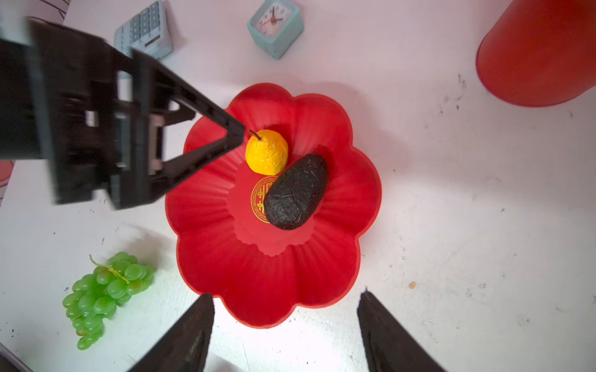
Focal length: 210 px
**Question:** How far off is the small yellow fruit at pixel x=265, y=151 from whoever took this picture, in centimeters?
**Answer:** 23.8 cm, roughly.

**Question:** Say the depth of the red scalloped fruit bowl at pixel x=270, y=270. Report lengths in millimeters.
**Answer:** The camera is 261 mm from the red scalloped fruit bowl at pixel x=270, y=270.

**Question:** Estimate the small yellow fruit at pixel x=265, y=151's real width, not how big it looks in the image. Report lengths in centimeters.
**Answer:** Just about 5.0 cm.

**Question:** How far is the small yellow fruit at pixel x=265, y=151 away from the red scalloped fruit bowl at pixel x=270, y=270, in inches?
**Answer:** About 5.4 in, straight-line.

